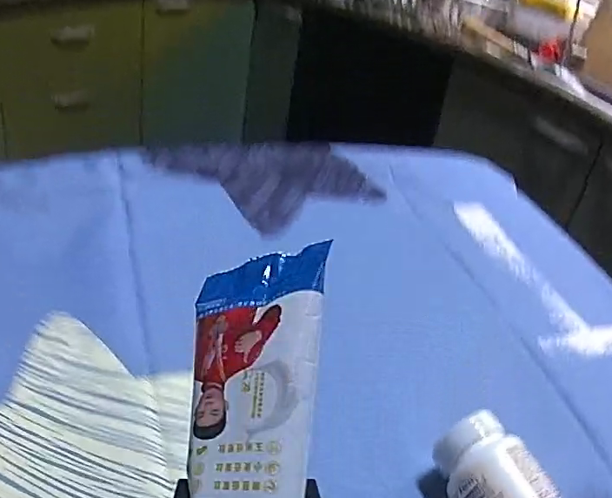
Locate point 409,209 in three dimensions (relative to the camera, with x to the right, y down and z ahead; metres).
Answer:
(0.098, -0.039, 0.502)

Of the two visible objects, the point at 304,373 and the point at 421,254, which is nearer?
the point at 304,373

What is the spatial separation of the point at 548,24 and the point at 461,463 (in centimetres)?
158.5

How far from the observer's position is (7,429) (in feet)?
0.761

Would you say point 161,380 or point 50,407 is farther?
point 161,380

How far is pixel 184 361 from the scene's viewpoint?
0.296 metres

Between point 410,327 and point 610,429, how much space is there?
163 mm

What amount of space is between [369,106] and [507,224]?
3.105 ft

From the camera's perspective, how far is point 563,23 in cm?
137.9

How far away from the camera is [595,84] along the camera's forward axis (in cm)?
123.8

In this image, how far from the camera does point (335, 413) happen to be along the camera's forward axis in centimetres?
28.4

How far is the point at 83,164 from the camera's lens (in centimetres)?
43.6

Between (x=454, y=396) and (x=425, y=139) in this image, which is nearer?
(x=454, y=396)

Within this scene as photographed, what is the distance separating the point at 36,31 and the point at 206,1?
1.798ft

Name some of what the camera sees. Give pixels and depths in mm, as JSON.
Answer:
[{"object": "blue tablecloth", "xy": [423, 335], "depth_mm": 357}]

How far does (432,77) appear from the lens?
47.25 inches

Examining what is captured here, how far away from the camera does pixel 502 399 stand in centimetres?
32.0

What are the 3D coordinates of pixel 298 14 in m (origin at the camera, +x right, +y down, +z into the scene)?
(-0.005, -0.731, 1.548)
